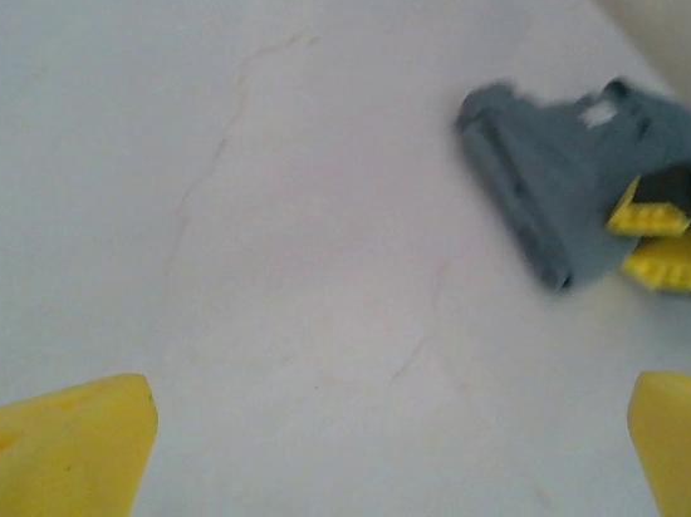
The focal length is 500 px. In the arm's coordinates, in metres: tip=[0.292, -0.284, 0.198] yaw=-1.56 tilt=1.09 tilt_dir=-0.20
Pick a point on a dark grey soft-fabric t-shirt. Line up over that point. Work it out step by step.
Dark grey soft-fabric t-shirt: at (557, 165)
Where the gripper would land: (253, 490)
Gap right in the image: about 0.195 m
Gap up in the image: about 0.226 m
Image right, in the arm's axes = (cos(yaw), sin(yaw)) = (cos(-1.56), sin(-1.56)) = (0.011, -1.000)
Image up, in the arm's axes = (-sin(yaw), cos(yaw)) = (1.000, 0.011)
Move = gap right * image right + gap up * image up = 0.195 * (0.011, -1.000) + 0.226 * (1.000, 0.011) = (0.228, -0.193) m
New position = tip + move = (0.292, -0.284) + (0.228, -0.193) = (0.520, -0.477) m
Distance to move = sqrt(0.228^2 + (-0.193)^2) = 0.299 m
Lined up before the move (within 0.02 m)? 0.299 >= 0.02, so no
